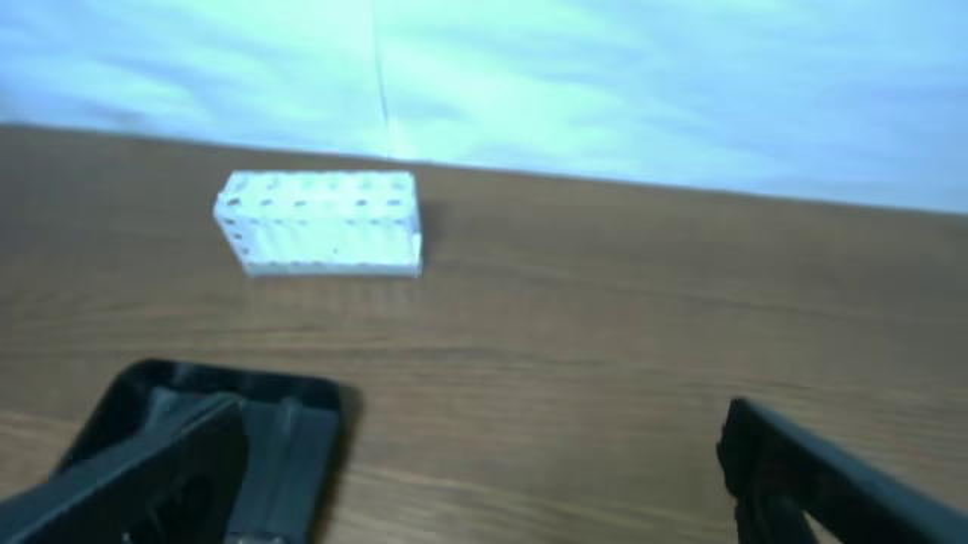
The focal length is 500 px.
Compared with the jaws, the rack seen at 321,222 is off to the left.
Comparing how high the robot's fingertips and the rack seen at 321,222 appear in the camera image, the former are lower.
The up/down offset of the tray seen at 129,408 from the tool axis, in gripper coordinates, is 20.6 centimetres down.
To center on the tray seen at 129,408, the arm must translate left.
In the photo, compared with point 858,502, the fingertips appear higher.
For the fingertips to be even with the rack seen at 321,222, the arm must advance 34.8 centimetres.
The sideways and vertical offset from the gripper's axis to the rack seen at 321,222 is 15.4 centimetres left and 9.8 centimetres down.
